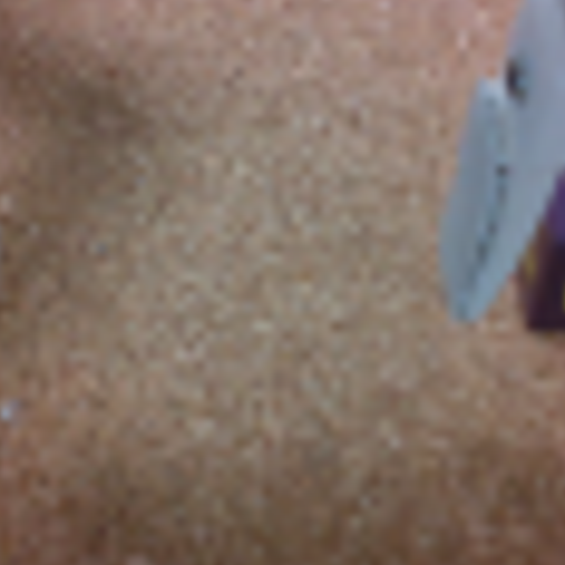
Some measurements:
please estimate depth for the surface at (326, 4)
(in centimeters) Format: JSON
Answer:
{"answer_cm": 34.4}
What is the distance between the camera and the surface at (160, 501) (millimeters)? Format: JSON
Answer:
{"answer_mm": 225}
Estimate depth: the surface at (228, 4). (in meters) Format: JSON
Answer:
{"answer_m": 0.345}
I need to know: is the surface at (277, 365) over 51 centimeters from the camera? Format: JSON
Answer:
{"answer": false}
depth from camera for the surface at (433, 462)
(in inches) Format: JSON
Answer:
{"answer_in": 9.1}
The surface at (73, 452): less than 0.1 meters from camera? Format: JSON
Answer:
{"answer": false}
